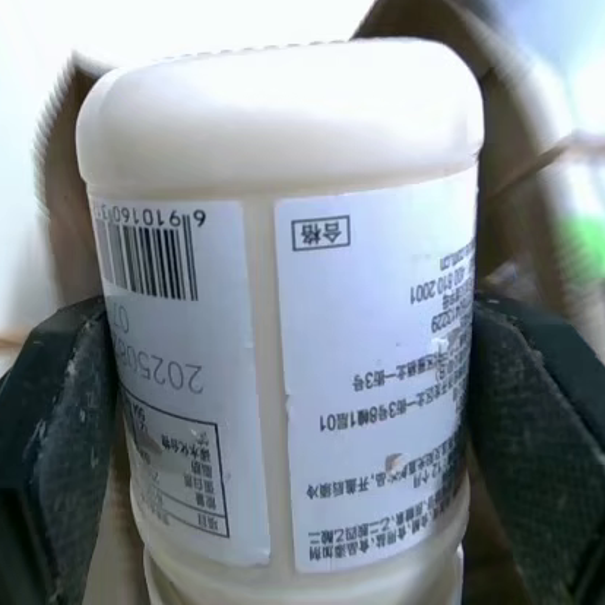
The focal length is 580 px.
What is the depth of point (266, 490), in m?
0.072
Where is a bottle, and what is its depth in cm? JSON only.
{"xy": [282, 192], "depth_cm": 6.6}
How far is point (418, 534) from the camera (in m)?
0.077
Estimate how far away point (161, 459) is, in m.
0.079
